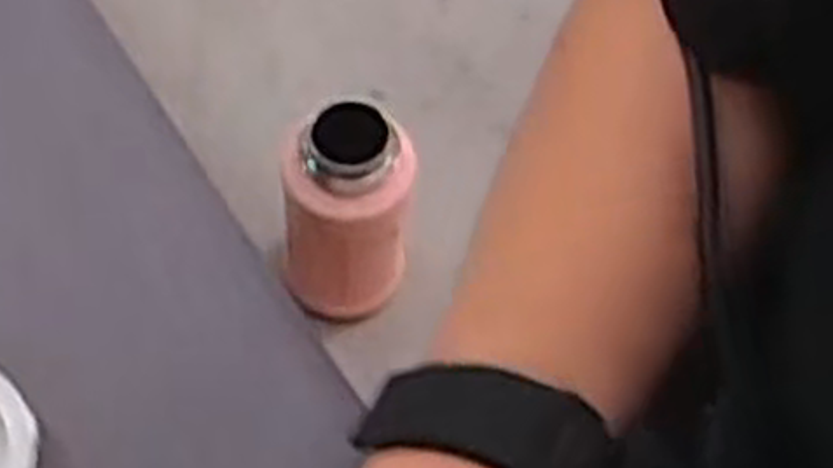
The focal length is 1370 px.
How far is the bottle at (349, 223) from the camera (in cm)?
104.1
